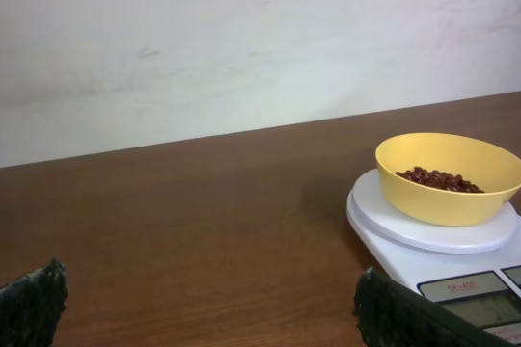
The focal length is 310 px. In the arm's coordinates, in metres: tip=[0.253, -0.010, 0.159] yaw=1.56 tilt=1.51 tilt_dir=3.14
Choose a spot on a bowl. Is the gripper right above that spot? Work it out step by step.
Bowl: pixel (447, 204)
Spot straight below the gripper: below the picture
Error right in the picture ~ 0.185 m
Error up in the picture ~ 0.151 m
Picture right, in the arm's axes = (cos(yaw), sin(yaw)) = (cos(1.56), sin(1.56)) = (0.011, 1.000)
Picture up, in the arm's axes = (-sin(yaw), cos(yaw)) = (-1.000, 0.011)
Move = error right * picture right + error up * picture up = 0.185 * (0.011, 1.000) + 0.151 * (-1.000, 0.011) = (-0.149, 0.187) m
Target = tip + move = (0.253, -0.010) + (-0.149, 0.187) = (0.104, 0.177) m
Length of the move = sqrt((-0.149)**2 + 0.187**2) = 0.239 m
Lined up (within 0.02 m)? 0.239 >= 0.02, so no
